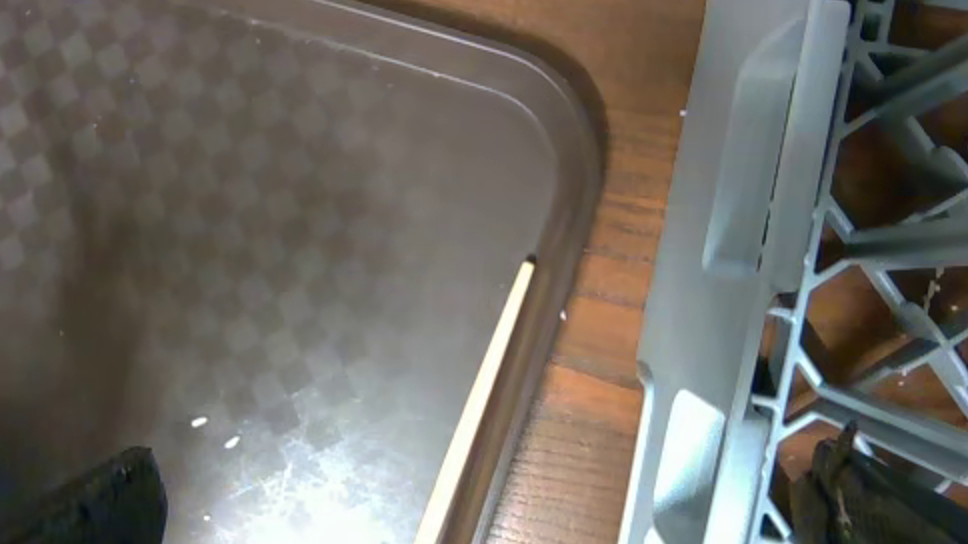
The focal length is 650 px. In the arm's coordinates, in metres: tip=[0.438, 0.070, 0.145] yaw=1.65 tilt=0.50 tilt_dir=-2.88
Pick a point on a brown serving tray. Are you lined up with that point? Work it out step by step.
Brown serving tray: pixel (207, 181)
Spot straight below the gripper: (509, 383)
Gap right in the picture ≈ -0.119 m
Gap up in the picture ≈ 0.078 m
Picture right, in the arm's axes = (cos(yaw), sin(yaw)) = (cos(1.65), sin(1.65)) = (-0.079, 0.997)
Picture up, in the arm's axes = (-sin(yaw), cos(yaw)) = (-0.997, -0.079)
Move = gap right × picture right + gap up × picture up = -0.119 × (-0.079, 0.997) + 0.078 × (-0.997, -0.079) = (-0.068, -0.125) m
Target = tip + move = (0.438, 0.070) + (-0.068, -0.125) = (0.370, -0.055) m
Distance to move = √((-0.068)² + (-0.125)²) = 0.142 m
Lined up (within 0.02 m)? 0.142 ≥ 0.02, so no
